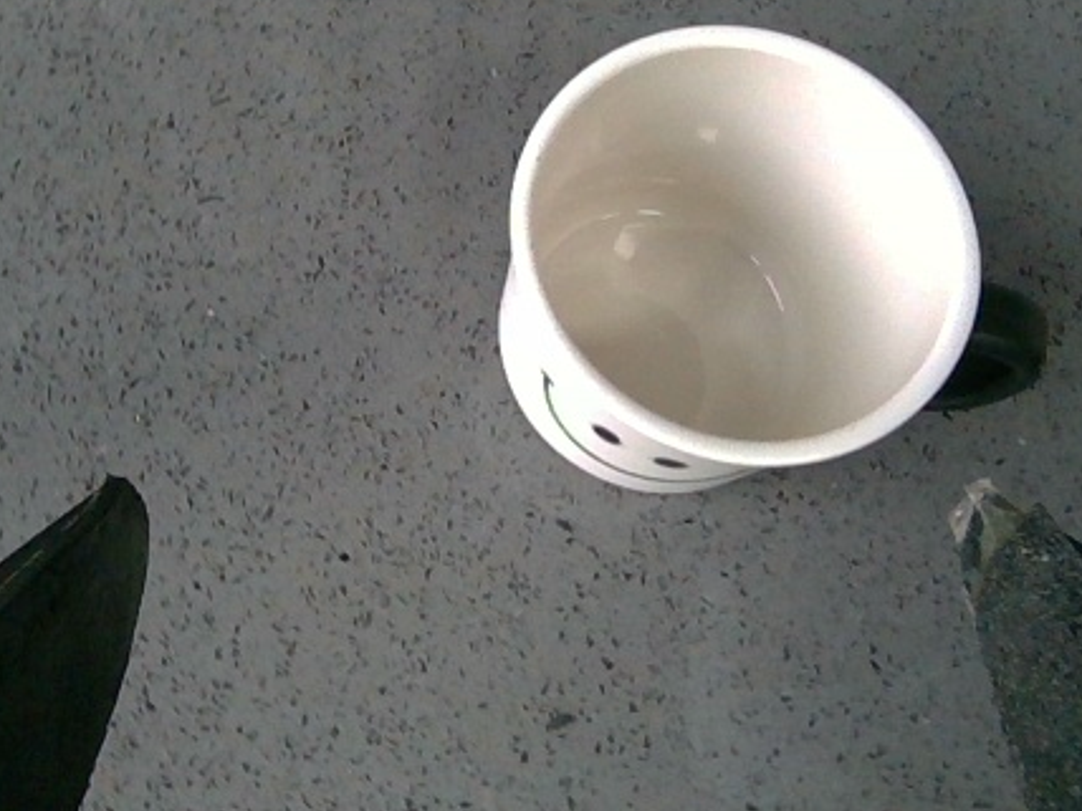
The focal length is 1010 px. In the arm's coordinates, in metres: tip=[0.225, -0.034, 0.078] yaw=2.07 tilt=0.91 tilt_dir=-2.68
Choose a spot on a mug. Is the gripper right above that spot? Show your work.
Mug: pixel (741, 291)
Where the gripper would land: (448, 632)
Error right in the picture ≈ 0.079 m
Error up in the picture ≈ 0.090 m
Picture right, in the arm's axes = (cos(yaw), sin(yaw)) = (cos(2.07), sin(2.07)) = (-0.479, 0.878)
Picture up, in the arm's axes = (-sin(yaw), cos(yaw)) = (-0.878, -0.479)
Move = error right × picture right + error up × picture up = 0.079 × (-0.479, 0.878) + 0.090 × (-0.878, -0.479) = (-0.117, 0.026) m
Goal = tip + move = (0.225, -0.034) + (-0.117, 0.026) = (0.108, -0.008) m
Distance to move = √((-0.117)² + 0.026²) = 0.120 m
Lined up (within 0.02 m)? 0.120 ≥ 0.02, so no
